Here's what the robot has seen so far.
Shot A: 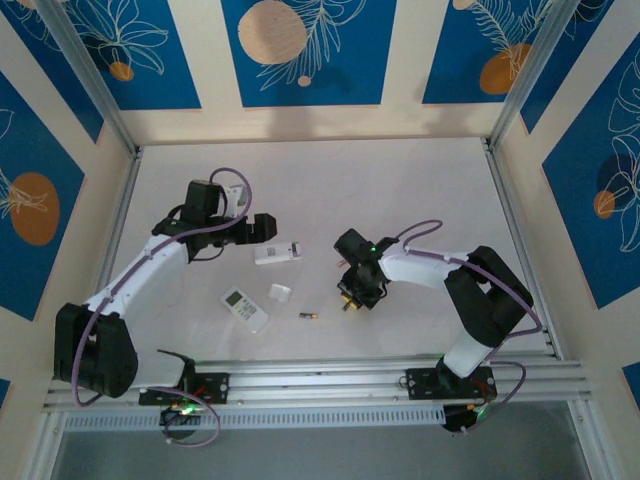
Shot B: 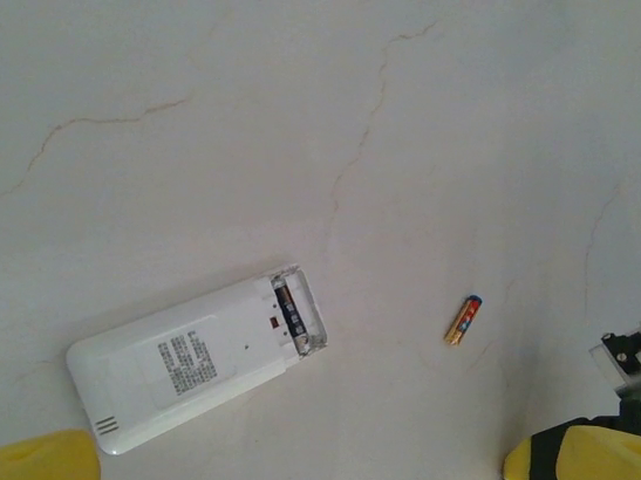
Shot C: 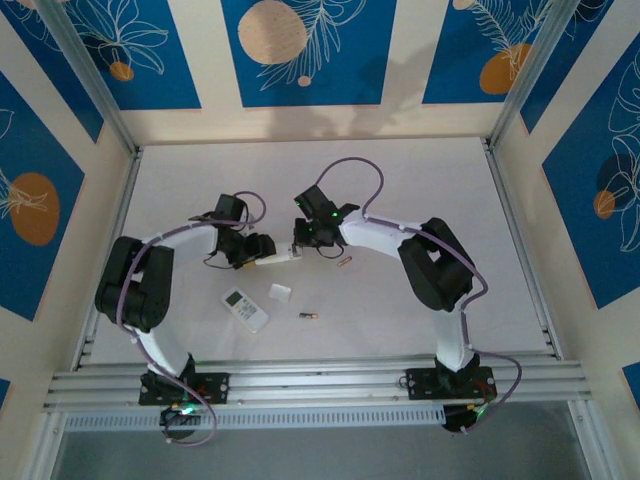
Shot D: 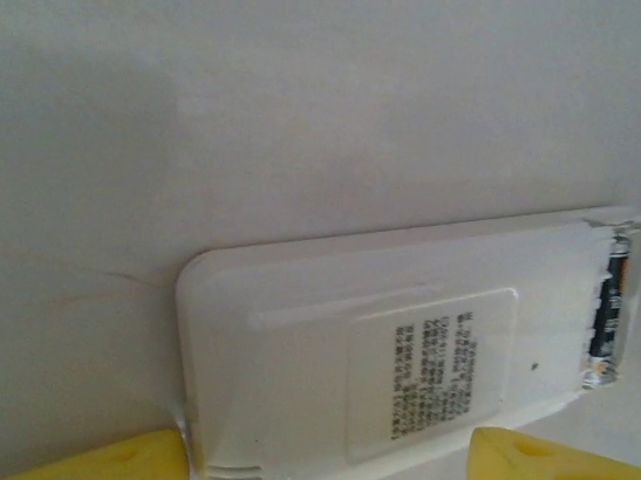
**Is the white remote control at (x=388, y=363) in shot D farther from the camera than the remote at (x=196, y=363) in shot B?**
nope

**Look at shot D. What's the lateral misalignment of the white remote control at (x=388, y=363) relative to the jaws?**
0.4 inches right

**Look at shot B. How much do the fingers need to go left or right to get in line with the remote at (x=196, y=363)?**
2.4 inches left

